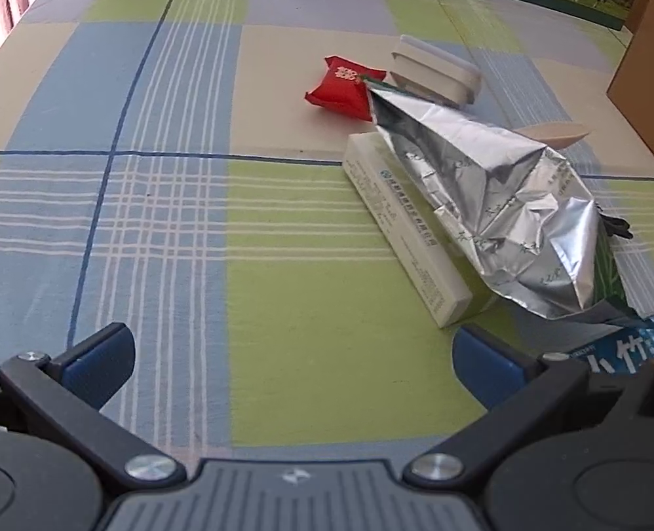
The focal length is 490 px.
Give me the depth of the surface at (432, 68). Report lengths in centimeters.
30.0 cm
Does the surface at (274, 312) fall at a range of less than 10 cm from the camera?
no
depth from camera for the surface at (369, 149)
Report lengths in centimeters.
27.2 cm
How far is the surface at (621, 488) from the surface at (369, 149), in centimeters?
24.0 cm
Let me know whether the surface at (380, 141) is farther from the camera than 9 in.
yes
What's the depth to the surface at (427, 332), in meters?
0.236 m
